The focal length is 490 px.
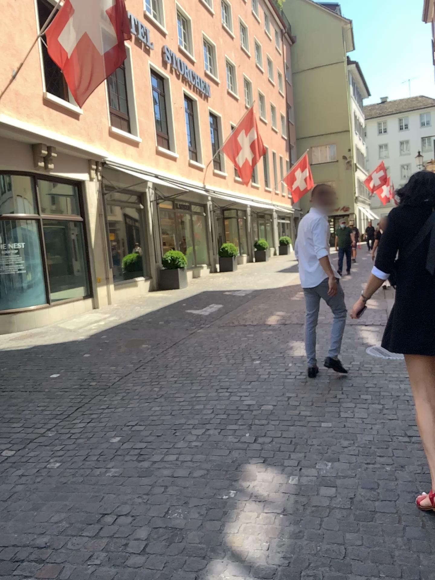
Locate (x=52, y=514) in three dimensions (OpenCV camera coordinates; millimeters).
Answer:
(-870, 1182, 2539)

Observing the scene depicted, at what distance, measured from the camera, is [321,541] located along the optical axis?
6.99ft

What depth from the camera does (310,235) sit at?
427cm

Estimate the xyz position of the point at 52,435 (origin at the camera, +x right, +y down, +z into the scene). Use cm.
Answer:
(-126, 111, 369)

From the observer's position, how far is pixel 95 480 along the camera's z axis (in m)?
2.86

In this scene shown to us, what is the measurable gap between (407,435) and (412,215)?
153 centimetres

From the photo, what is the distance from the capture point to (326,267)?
14.3 ft

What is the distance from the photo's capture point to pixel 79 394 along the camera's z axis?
4672 mm

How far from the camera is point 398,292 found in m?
2.42

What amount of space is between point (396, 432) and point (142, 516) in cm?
175

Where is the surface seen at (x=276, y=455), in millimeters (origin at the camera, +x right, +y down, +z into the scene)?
(355, 1022, 2969)

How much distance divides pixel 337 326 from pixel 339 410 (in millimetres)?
939

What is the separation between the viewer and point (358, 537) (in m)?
2.15

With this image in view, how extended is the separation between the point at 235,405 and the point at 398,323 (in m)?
1.86

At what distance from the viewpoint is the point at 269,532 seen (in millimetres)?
2203

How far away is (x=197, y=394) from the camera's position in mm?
4289

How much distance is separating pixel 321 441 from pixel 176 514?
1140mm
